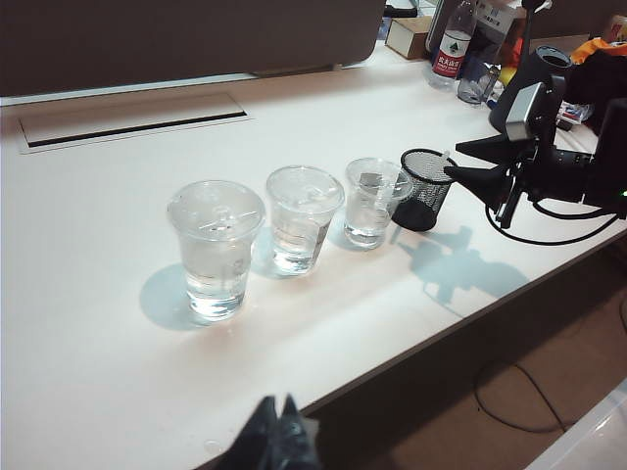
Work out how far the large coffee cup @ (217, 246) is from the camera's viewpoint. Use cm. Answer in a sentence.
In camera coordinates, the large coffee cup @ (217, 246) has a depth of 42.4 centimeters.
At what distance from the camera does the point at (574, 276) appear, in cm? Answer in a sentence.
From where the picture was taken, the point at (574, 276) is about 180.2 centimeters away.
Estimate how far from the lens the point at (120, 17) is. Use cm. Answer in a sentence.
The depth of the point at (120, 17) is 75.8 centimeters.
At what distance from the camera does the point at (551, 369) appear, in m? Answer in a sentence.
From where the picture was taken, the point at (551, 369) is about 1.444 meters away.
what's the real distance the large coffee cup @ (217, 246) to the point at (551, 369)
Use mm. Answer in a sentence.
The direct distance between the large coffee cup @ (217, 246) and the point at (551, 369) works out to 1387 millimeters.
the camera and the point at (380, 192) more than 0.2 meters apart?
yes
